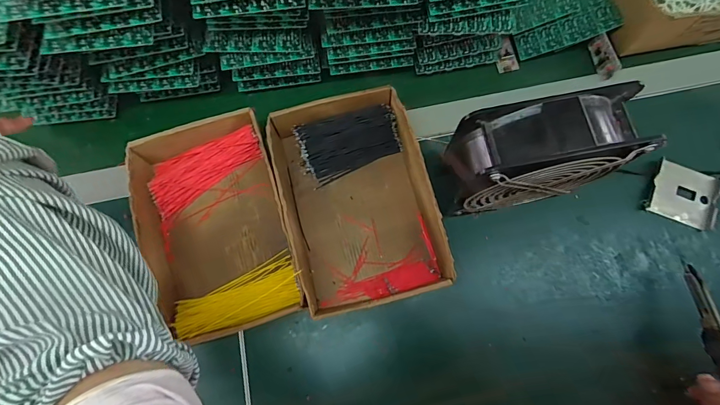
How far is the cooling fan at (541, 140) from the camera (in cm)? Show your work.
Edge pixels: (455, 179), (665, 137)
Actual span ≈ 20.5 cm
Span in pixels = √((665 − 455)² + (179 − 137)²) = 214 px
Focal length ≈ 370 px
Depth = focal length × actual span ÷ span in pixels = 370 × 20.5 ÷ 214 = 35.4 cm
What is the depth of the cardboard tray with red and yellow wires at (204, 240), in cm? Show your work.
Edge pixels: (180, 125), (239, 330)
Actual span ≈ 23.0 cm
Span in pixels = √((239 − 180)² + (330 − 125)²) = 213 px
Depth = focal length × actual span ÷ span in pixels = 370 × 23.0 ÷ 213 = 40.0 cm
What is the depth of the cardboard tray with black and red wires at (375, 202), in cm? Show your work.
Edge pixels: (328, 97), (384, 304)
Actual span ≈ 23.4 cm
Span in pixels = √((384 − 328)² + (304 − 97)²) = 214 px
Depth = focal length × actual span ÷ span in pixels = 370 × 23.4 ÷ 214 = 40.5 cm
